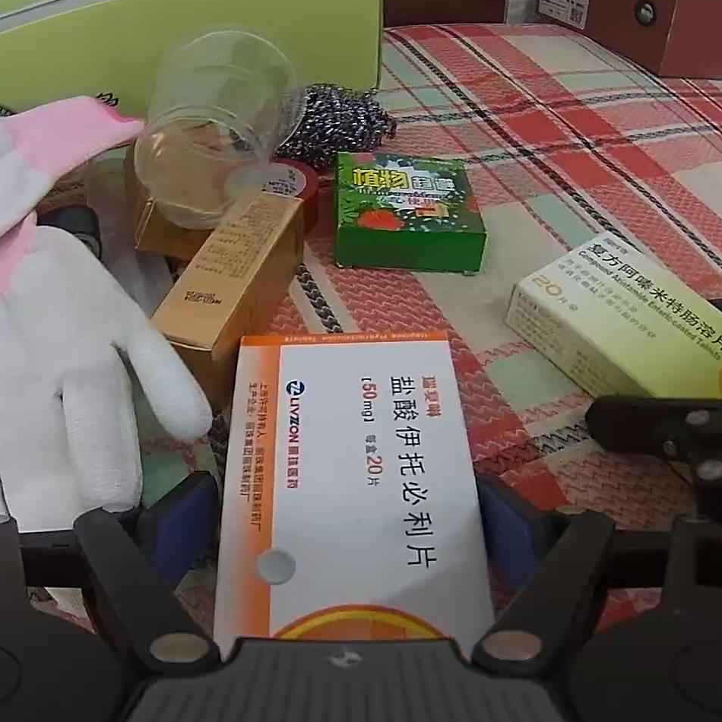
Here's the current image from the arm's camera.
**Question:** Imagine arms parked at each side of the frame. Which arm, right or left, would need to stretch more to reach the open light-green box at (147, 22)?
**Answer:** Right.

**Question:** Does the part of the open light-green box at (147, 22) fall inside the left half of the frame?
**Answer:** Yes.

